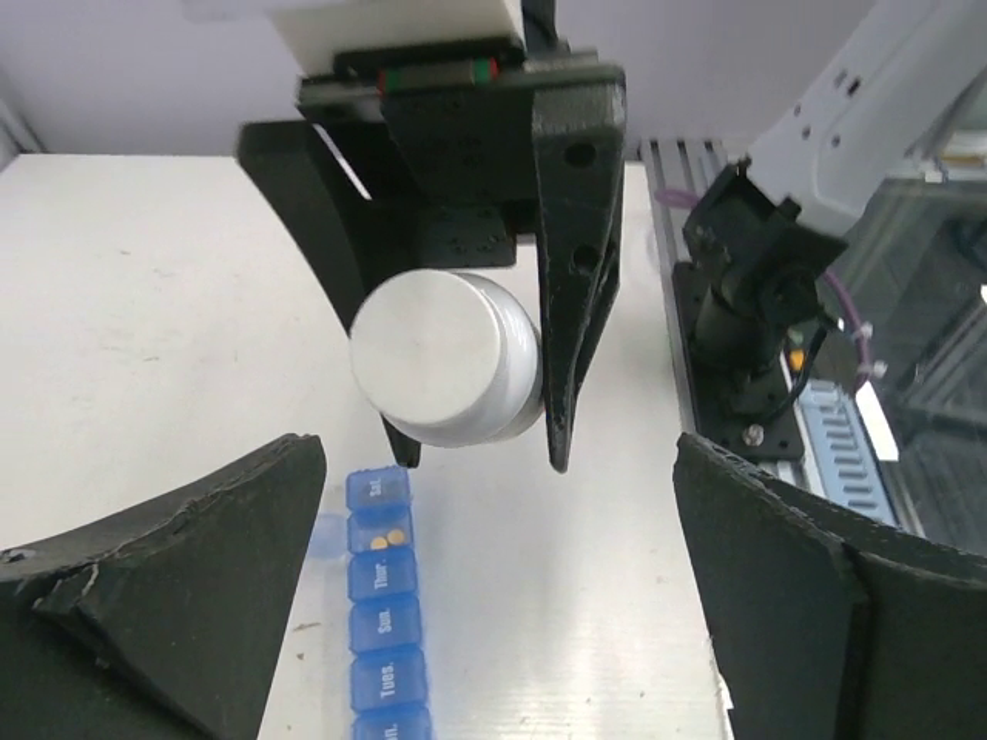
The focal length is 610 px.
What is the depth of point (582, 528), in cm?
38.4
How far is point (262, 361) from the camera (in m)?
0.478
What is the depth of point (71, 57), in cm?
62.7
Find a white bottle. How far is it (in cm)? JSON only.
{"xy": [443, 343], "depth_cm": 15.0}
